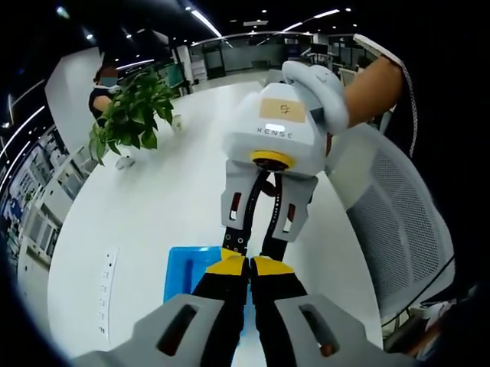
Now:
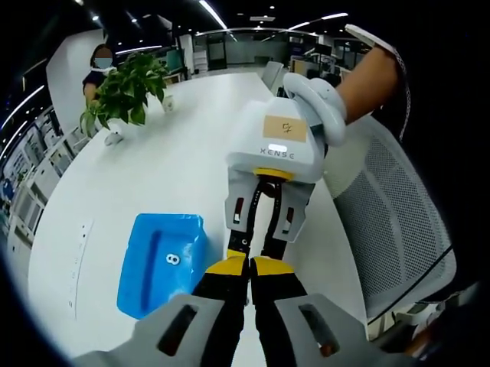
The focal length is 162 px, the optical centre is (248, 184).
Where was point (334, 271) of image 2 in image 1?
[350, 280]
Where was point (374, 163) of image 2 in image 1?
[382, 177]
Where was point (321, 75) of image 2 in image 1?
hidden
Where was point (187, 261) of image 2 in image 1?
hidden
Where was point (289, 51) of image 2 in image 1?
[285, 53]
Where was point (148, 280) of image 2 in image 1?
hidden
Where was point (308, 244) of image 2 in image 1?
[326, 258]
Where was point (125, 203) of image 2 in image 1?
[150, 232]
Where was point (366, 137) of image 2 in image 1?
[374, 152]
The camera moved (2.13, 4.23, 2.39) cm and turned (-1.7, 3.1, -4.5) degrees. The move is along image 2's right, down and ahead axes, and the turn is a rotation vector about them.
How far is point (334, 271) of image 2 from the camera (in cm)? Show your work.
Match in image 1: (350, 280)
Lens distortion: too large to triangulate
Depth ~ 19.8 cm
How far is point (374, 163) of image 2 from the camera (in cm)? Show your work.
Match in image 1: (382, 177)
Lens distortion: too large to triangulate
Depth ~ 24.8 cm
